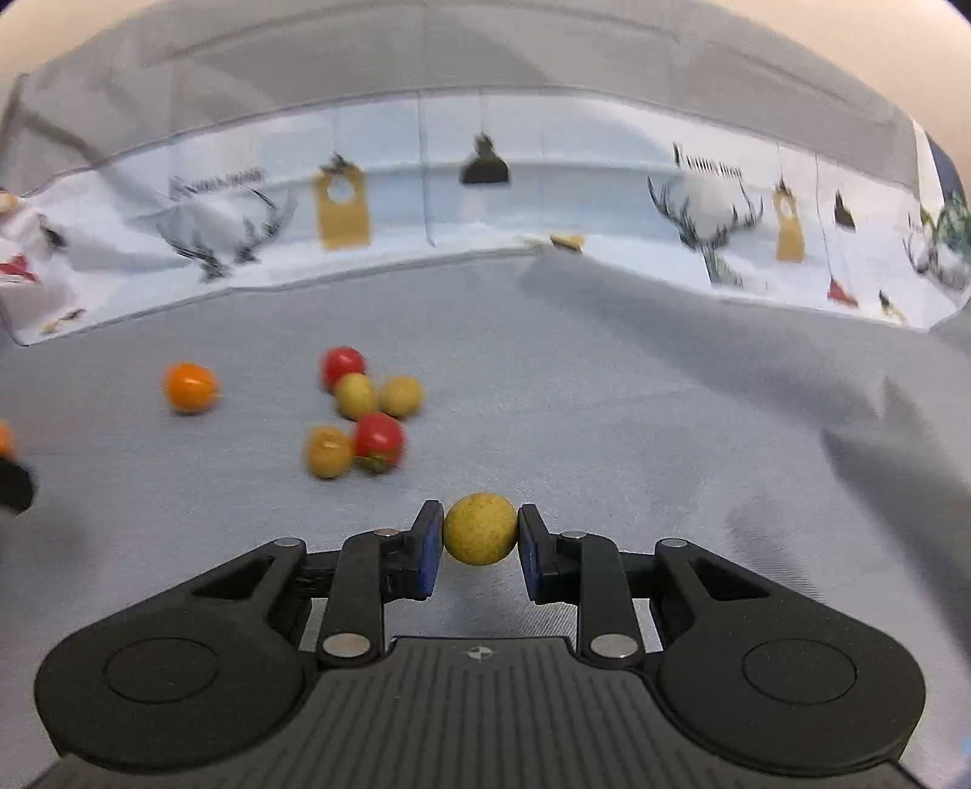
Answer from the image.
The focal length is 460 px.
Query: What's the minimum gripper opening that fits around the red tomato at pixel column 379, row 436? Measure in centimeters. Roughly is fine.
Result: About 3 cm.
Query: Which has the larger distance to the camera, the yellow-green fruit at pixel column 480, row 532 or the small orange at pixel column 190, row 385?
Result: That would be the small orange.
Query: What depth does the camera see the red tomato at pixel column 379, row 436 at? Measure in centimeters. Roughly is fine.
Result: Around 23 cm.
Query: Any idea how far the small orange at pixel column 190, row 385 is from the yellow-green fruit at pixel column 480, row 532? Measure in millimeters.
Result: Roughly 244 mm.
